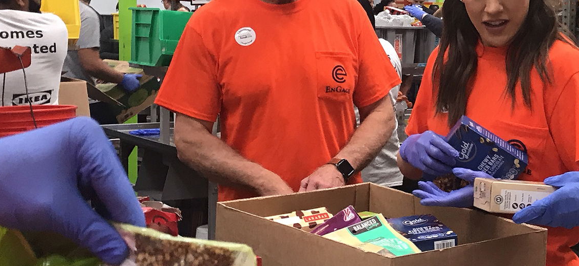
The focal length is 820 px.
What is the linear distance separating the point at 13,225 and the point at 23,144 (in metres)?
0.10

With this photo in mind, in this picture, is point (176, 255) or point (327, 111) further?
point (327, 111)

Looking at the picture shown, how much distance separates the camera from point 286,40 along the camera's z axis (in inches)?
96.5

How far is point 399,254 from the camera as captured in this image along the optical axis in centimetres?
150

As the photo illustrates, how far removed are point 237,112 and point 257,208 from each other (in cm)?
69

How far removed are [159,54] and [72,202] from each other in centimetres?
446

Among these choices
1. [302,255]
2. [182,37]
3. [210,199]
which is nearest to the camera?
[302,255]

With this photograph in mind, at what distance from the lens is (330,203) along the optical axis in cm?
196

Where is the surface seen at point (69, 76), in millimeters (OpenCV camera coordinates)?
(-1643, -430, 6388)

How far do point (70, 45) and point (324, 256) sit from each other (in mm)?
4888

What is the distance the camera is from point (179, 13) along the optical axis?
17.0ft

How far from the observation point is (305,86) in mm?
2441

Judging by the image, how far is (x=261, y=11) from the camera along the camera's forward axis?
2473 millimetres

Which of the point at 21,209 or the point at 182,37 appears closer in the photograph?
the point at 21,209

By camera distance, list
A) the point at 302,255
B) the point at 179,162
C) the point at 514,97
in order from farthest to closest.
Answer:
the point at 179,162
the point at 514,97
the point at 302,255

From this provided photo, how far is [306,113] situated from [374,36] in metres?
0.39

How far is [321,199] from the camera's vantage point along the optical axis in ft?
6.35

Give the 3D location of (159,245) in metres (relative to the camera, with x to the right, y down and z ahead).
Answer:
(-0.16, 0.14, 1.04)

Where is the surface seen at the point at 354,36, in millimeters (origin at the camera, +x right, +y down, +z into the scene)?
(206, -305, 2580)

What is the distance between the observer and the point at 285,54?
2435 mm

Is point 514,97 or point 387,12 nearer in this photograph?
point 514,97

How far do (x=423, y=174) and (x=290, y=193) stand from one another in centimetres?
34

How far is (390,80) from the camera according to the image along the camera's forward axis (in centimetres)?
265
